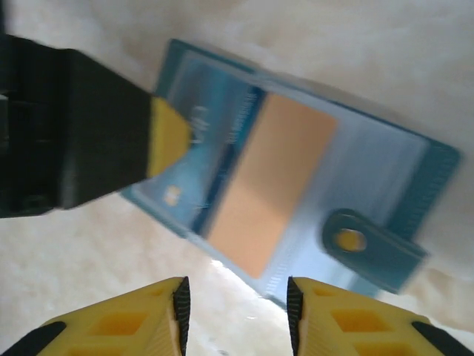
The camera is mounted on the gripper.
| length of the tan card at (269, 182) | 8.7 cm |
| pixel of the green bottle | not in the image |
